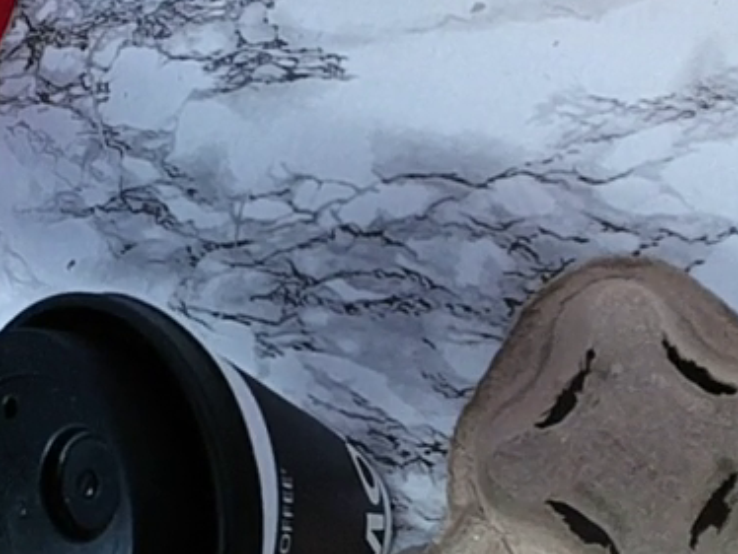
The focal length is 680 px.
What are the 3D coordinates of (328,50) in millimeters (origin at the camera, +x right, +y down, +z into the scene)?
(-14, -89, 260)

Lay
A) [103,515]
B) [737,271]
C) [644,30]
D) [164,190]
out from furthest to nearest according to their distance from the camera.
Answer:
[164,190] → [644,30] → [737,271] → [103,515]

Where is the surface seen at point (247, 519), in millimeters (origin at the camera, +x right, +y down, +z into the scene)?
(-19, 40, 107)

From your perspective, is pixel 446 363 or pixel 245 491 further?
pixel 446 363

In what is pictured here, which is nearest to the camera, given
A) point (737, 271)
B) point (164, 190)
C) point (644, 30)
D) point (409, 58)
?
point (737, 271)

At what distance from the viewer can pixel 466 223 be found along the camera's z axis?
0.737ft

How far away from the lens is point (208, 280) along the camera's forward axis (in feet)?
0.826

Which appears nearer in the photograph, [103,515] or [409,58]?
[103,515]

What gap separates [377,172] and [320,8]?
8.1 cm

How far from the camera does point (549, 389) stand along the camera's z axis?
0.166 metres

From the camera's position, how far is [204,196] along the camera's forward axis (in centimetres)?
26.2

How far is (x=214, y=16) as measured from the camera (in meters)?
0.285

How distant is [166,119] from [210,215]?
2.16 inches

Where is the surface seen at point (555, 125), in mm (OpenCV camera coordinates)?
(64, -51, 222)

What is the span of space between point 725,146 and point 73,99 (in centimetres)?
28.3

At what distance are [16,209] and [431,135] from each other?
20.3 centimetres

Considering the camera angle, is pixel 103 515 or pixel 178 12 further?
pixel 178 12

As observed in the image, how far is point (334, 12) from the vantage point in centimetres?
26.4

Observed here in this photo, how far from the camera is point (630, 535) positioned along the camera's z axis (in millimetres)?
141

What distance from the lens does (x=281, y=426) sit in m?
0.132

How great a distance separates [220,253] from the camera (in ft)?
0.831

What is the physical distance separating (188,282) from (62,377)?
0.494ft

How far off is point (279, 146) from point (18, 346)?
16.0cm
